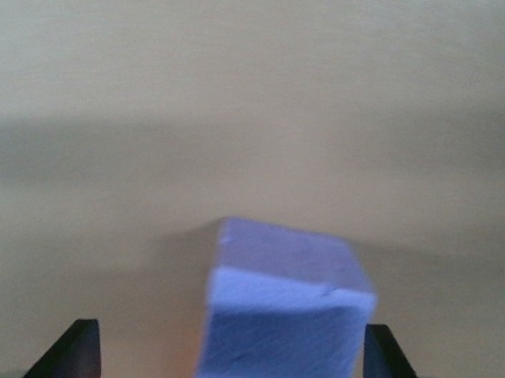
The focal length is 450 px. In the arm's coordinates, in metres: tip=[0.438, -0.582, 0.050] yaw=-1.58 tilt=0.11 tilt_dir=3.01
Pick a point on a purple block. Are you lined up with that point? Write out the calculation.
Purple block: at (286, 315)
Spot straight below the gripper: (233, 346)
Error right in the picture ≈ 0.020 m
Error up in the picture ≈ 0.014 m
Picture right, in the arm's axes = (cos(yaw), sin(yaw)) = (cos(-1.58), sin(-1.58)) = (-0.009, -1.000)
Picture up, in the arm's axes = (-sin(yaw), cos(yaw)) = (1.000, -0.009)
Move = error right × picture right + error up × picture up = 0.020 × (-0.009, -1.000) + 0.014 × (1.000, -0.009) = (0.014, -0.020) m
Target = tip + move = (0.438, -0.582) + (0.014, -0.020) = (0.452, -0.602) m
Length of the move = √(0.014² + (-0.020)²) = 0.024 m
Lined up (within 0.02 m)? 0.024 ≥ 0.02, so no
